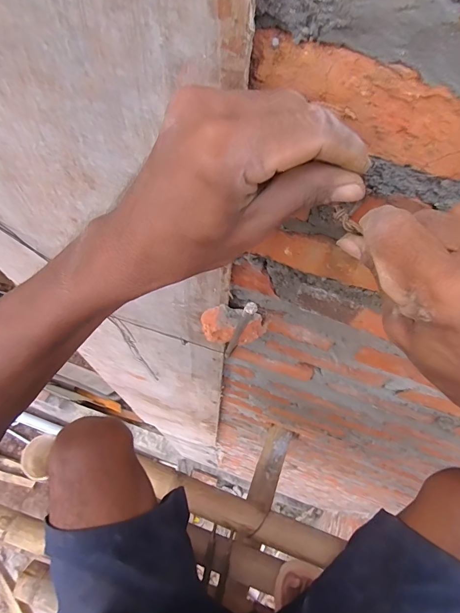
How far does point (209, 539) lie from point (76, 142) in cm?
69.3

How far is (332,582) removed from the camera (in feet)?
1.430

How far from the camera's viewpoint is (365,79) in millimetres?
174

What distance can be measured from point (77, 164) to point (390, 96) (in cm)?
20.4

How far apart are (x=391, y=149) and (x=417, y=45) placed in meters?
0.047

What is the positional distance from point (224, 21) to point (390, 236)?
4.70 inches

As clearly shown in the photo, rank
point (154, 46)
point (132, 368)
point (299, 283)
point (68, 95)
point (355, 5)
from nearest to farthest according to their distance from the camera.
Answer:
point (355, 5) → point (154, 46) → point (68, 95) → point (299, 283) → point (132, 368)

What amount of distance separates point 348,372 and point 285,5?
372 mm

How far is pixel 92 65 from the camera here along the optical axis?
19.4cm

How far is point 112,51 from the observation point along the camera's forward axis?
0.609 ft

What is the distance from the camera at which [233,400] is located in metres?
0.735

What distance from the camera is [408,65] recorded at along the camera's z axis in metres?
0.165

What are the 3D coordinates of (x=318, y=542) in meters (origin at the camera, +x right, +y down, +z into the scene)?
(0.172, 0.459, 0.659)

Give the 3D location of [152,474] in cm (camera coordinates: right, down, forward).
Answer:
(-15.2, 33.2, 68.0)

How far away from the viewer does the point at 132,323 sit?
48.6 cm

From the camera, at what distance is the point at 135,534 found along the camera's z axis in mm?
398

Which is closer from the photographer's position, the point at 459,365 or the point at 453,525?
the point at 459,365

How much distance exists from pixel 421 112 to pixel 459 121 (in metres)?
0.018

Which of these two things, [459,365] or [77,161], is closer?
[459,365]

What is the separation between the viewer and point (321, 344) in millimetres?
398

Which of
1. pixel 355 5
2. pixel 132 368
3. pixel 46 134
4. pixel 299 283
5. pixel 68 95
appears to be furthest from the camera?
pixel 132 368

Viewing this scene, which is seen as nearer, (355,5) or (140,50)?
(355,5)

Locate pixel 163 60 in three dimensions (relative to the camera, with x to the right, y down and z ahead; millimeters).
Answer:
(-33, -120, 183)
